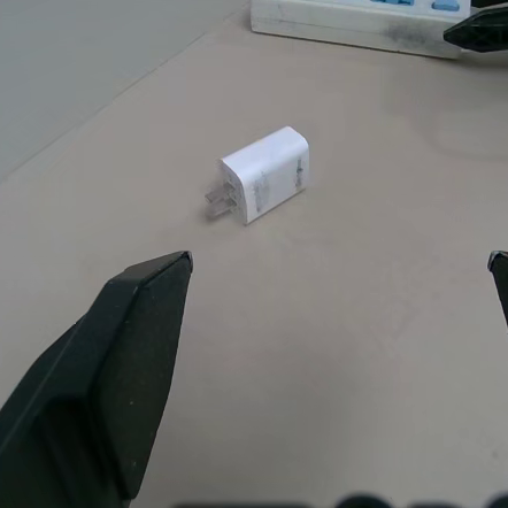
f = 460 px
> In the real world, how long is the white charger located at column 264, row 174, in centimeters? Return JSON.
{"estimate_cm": 6.3}
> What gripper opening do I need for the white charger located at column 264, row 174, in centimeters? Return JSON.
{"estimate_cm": 3.6}
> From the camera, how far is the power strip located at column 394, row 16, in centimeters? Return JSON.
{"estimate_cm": 33.6}
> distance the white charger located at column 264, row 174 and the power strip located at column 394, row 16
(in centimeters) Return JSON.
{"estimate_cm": 19.1}
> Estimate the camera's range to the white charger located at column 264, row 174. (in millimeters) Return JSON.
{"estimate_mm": 231}
